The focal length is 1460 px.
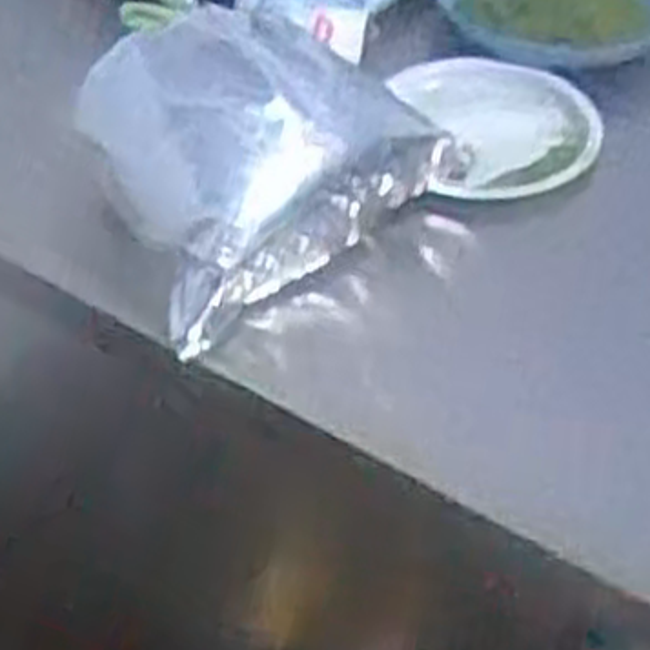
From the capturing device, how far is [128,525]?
1.51 m

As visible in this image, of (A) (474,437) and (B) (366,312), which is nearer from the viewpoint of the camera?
(B) (366,312)

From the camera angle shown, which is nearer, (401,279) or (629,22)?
(401,279)

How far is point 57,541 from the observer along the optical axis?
1537 mm

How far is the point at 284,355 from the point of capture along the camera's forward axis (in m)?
0.94

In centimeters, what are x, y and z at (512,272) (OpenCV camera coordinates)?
(13.6, -3.8, 107.3)

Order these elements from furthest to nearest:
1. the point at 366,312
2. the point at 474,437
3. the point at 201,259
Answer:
the point at 474,437, the point at 366,312, the point at 201,259

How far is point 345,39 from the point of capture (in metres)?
1.16

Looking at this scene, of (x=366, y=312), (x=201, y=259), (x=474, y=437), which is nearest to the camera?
(x=201, y=259)

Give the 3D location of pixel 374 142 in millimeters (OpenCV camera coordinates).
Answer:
(32, -119, 966)

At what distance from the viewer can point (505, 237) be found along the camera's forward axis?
3.472ft

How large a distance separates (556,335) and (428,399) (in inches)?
4.92

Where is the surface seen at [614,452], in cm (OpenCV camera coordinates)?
(22.5, 10.0, 115.7)

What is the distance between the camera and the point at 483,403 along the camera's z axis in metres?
1.10

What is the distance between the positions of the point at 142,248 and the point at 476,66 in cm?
34.0

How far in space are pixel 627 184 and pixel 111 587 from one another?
30.03 inches

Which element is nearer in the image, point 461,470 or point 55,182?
point 55,182

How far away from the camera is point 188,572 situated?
5.034 ft

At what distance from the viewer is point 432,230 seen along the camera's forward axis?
3.377 feet

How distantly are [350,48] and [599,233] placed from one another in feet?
0.82

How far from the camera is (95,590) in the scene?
1560 mm

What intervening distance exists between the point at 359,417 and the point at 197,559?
1.777ft

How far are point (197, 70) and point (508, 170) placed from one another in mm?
252
